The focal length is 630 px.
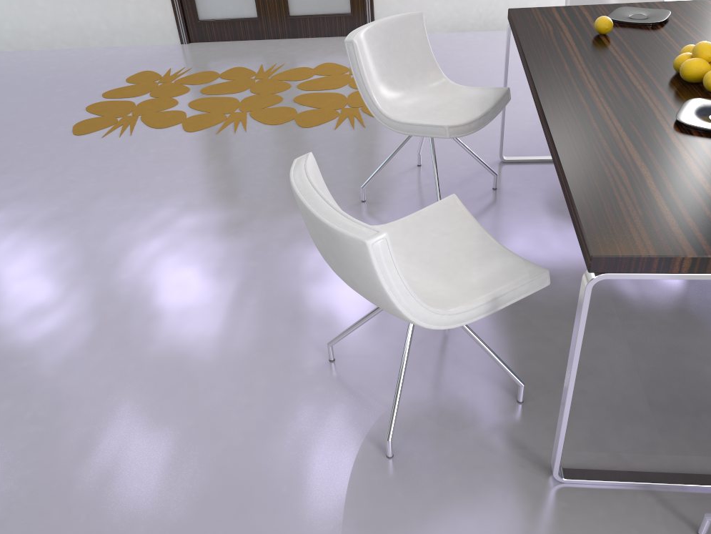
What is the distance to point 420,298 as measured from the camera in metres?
1.73

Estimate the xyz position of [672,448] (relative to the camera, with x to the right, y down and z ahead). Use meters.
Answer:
(0.93, 0.53, 1.86)

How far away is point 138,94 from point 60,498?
3.53m

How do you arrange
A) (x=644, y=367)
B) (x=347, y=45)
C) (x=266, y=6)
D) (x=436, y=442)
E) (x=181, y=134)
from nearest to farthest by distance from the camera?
1. (x=436, y=442)
2. (x=644, y=367)
3. (x=347, y=45)
4. (x=181, y=134)
5. (x=266, y=6)

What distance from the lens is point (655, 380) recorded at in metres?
2.07

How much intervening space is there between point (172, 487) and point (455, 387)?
94cm

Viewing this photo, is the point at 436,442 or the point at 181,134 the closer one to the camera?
the point at 436,442

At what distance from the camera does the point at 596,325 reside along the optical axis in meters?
2.31

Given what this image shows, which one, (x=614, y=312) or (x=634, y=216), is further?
(x=614, y=312)

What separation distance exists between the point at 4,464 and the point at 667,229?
201cm

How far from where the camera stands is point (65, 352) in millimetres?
2403

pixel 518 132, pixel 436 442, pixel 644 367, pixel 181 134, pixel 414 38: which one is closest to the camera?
pixel 436 442

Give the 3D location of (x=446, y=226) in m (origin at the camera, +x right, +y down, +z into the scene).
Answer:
(0.29, -0.13, 2.04)

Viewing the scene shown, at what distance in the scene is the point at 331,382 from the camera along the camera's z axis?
217 centimetres

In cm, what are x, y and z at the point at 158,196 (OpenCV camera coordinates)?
(-105, -37, 337)

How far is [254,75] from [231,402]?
3362 mm

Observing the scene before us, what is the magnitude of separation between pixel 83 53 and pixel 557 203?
4.63 metres

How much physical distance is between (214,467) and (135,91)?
3630 millimetres

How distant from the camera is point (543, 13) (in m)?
2.87

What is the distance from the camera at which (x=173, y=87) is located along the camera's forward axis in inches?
188

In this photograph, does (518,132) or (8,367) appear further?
(518,132)

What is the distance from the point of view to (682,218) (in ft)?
4.70

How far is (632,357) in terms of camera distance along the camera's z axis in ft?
7.10
